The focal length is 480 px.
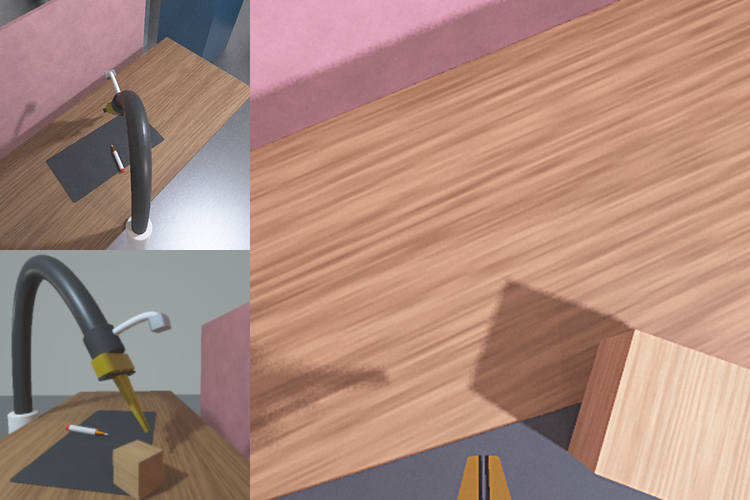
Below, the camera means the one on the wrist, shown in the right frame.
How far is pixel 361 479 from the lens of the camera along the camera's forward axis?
0.697 feet

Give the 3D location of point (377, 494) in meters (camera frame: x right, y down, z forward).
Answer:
(-0.055, 0.109, 0.211)

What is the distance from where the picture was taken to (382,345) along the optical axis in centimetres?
23.0

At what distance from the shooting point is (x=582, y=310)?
0.239 m

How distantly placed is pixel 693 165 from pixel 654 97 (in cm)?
4.3

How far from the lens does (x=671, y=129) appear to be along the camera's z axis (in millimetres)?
266

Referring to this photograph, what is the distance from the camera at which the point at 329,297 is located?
0.770ft

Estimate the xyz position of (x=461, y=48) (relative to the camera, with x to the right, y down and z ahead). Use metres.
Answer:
(-0.044, -0.225, 0.544)

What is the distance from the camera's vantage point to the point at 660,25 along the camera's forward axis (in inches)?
11.17

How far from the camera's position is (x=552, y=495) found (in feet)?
0.704

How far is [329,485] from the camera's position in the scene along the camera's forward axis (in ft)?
0.693

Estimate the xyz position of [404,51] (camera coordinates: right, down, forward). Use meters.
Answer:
(-0.100, -0.207, 0.504)

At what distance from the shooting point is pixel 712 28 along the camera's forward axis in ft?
0.933
